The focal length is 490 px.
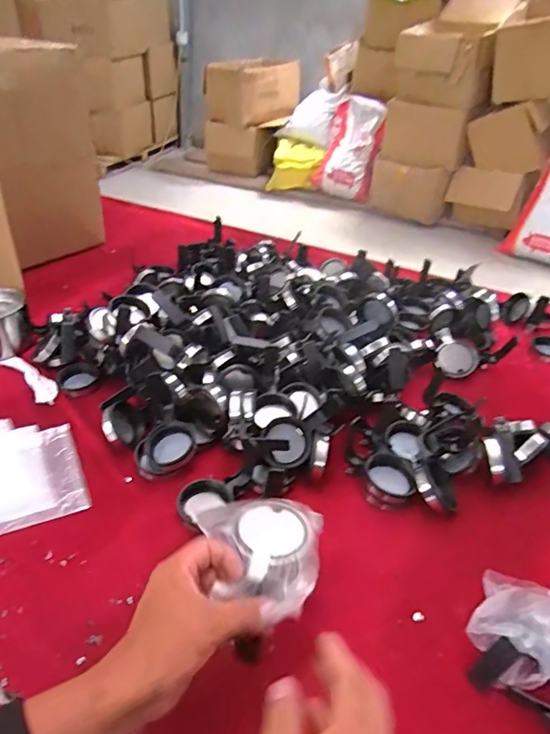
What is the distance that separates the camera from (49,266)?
1.23m

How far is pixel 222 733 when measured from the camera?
426 mm

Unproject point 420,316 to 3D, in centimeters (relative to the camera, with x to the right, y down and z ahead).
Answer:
(31.9, -11.1, 113.3)

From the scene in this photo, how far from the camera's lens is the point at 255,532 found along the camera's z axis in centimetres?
43.4

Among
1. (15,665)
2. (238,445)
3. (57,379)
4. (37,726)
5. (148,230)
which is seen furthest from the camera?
(148,230)

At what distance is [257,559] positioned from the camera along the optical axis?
1.331ft

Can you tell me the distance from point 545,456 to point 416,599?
331 millimetres

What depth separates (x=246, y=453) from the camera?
2.324 ft

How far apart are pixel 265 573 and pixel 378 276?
909mm

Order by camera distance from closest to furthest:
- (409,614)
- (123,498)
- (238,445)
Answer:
(409,614)
(123,498)
(238,445)

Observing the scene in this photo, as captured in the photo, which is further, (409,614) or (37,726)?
(409,614)

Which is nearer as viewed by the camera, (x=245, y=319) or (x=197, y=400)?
(x=197, y=400)

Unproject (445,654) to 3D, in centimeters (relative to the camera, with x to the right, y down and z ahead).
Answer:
(17.7, 30.5, 52.6)

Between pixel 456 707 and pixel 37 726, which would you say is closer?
pixel 37 726

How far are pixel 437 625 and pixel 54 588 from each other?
431mm

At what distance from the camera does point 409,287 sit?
119.5cm

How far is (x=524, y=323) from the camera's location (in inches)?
45.02

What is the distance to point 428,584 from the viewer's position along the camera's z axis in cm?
58.9

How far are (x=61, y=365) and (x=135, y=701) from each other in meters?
0.66

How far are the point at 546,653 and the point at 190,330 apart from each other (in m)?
0.61

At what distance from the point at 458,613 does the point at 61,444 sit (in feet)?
1.88

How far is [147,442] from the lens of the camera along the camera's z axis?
2.305 ft

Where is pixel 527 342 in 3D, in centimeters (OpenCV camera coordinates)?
(54.0, -5.0, 112.1)
